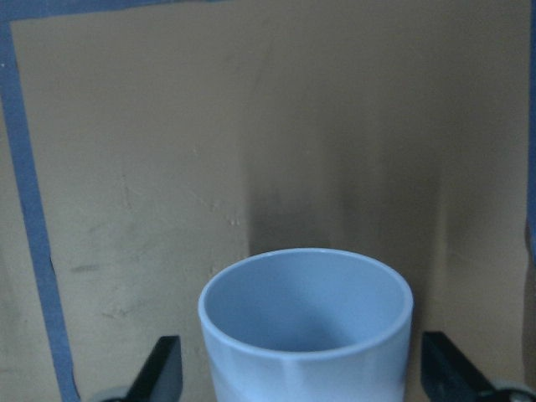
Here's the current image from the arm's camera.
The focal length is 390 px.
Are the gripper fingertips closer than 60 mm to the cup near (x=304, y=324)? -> yes
